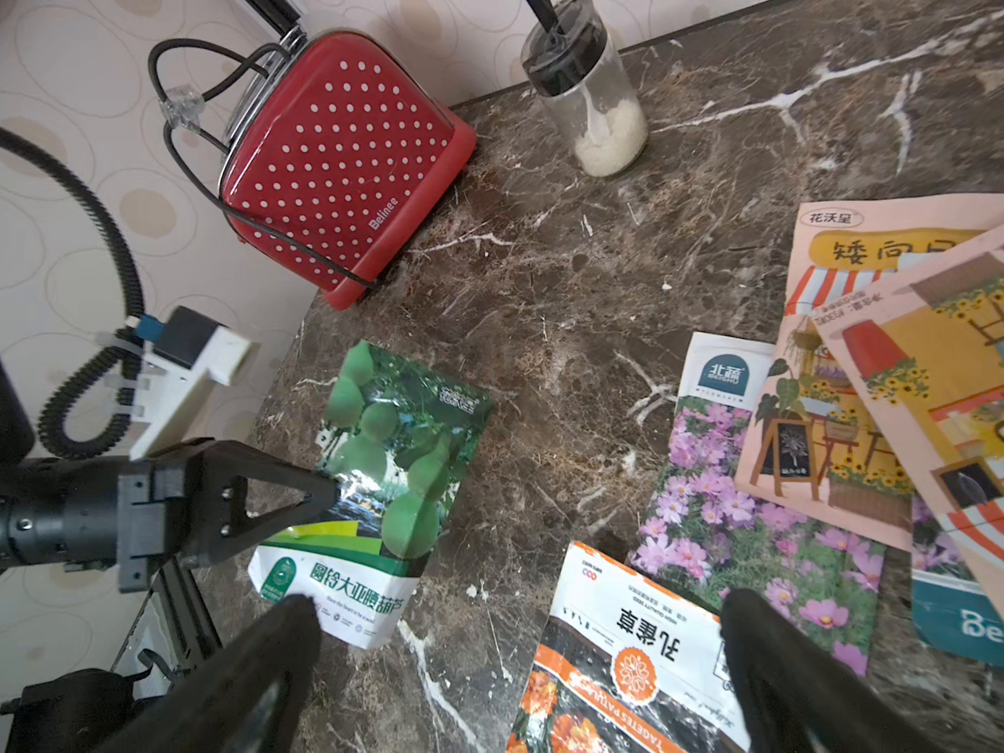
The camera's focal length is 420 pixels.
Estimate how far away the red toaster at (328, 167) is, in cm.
42.8
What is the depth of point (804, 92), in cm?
29.7
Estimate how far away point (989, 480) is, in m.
0.171
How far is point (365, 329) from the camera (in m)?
0.538
